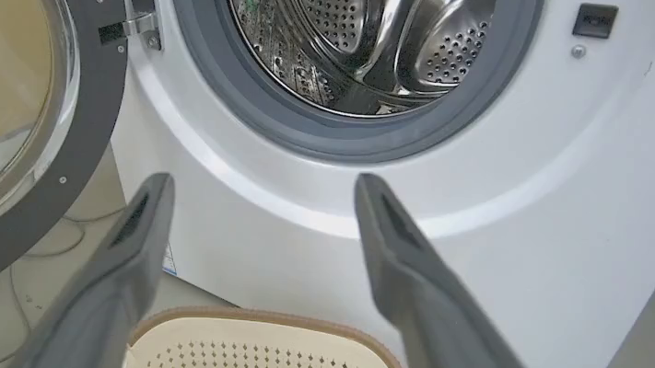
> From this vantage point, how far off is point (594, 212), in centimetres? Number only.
37.7
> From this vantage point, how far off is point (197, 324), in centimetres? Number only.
51.2
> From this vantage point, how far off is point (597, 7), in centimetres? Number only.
32.0
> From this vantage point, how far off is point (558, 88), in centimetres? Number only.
35.8
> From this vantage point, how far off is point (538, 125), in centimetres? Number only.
37.7
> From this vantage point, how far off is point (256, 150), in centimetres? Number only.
51.1
